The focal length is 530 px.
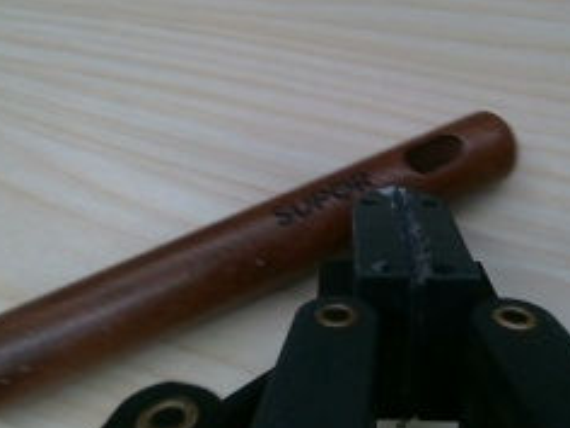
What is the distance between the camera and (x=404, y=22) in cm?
16.0

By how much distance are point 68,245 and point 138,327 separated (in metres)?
0.038

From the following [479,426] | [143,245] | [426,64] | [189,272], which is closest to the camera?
[479,426]

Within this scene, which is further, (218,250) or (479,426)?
(218,250)

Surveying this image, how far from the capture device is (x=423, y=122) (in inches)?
5.44

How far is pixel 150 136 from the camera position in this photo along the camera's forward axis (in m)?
0.147

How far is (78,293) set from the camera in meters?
0.106

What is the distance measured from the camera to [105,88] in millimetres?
159

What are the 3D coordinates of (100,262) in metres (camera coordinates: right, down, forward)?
(-0.042, 0.011, 0.128)

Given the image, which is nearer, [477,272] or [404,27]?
[477,272]

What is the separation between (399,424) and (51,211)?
0.325 ft

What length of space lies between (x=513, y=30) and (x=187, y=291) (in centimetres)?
12.3

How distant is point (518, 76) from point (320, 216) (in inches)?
3.13

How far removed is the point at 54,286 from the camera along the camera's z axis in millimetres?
126

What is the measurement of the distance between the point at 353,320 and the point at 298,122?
84 millimetres

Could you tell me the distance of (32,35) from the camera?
0.581 feet

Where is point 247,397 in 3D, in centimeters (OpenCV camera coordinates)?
(-0.4, 2.2, 6.5)

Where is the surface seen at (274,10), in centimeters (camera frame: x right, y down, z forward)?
(-0.3, -6.6, 17.0)

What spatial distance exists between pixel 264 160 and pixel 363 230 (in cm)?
6.0

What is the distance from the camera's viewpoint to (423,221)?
84 mm

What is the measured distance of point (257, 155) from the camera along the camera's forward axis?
13.9cm

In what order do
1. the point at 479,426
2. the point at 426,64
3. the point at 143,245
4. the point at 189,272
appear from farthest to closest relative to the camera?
the point at 426,64, the point at 143,245, the point at 189,272, the point at 479,426
